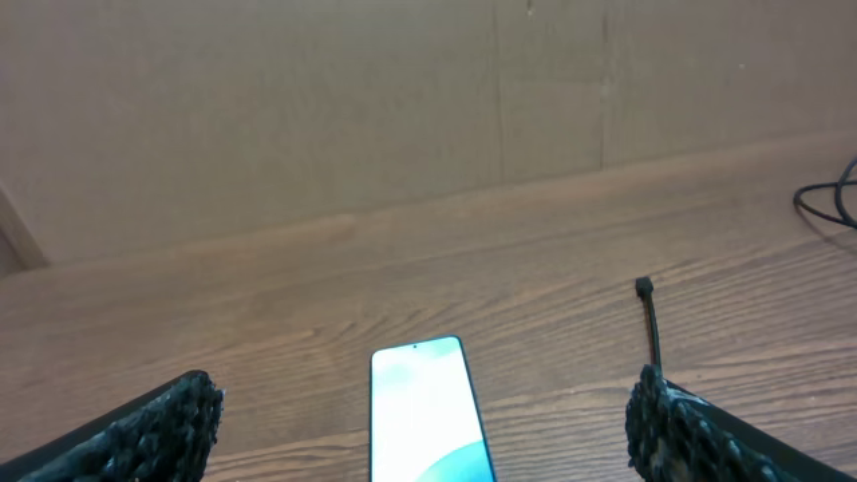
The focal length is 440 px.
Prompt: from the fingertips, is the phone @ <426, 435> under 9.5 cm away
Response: No.

